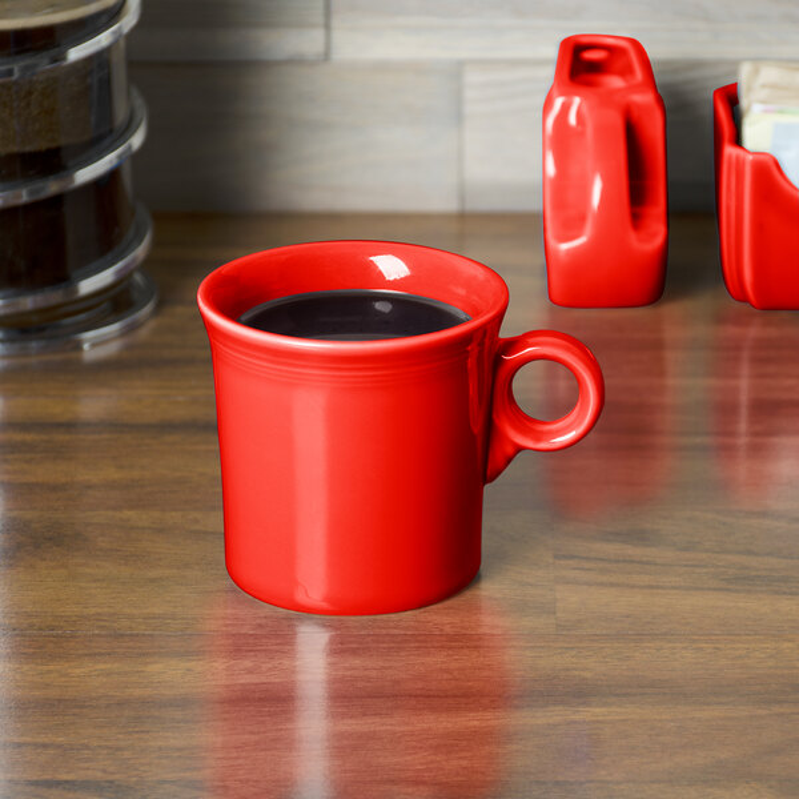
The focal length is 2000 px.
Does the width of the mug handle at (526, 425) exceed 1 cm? Yes.
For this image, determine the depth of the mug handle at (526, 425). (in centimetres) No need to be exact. 58
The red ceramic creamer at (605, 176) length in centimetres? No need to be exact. 11
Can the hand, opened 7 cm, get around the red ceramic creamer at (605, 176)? Yes.
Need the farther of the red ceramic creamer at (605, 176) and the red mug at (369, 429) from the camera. red ceramic creamer
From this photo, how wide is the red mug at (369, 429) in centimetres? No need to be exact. 9
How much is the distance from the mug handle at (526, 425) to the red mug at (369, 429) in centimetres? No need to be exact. 6
